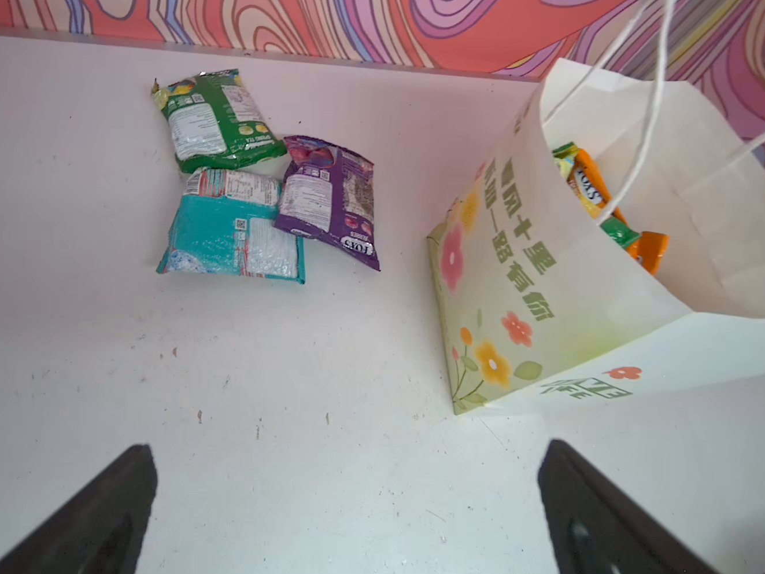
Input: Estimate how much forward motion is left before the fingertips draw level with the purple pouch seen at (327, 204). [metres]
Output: 0.36 metres
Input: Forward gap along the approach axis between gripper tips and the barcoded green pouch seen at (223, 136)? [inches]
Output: 16 inches
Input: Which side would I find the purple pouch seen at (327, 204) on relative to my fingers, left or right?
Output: left
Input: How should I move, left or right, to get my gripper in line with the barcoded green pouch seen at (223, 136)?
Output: left
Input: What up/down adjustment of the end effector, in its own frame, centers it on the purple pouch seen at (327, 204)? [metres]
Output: down: 0.07 metres
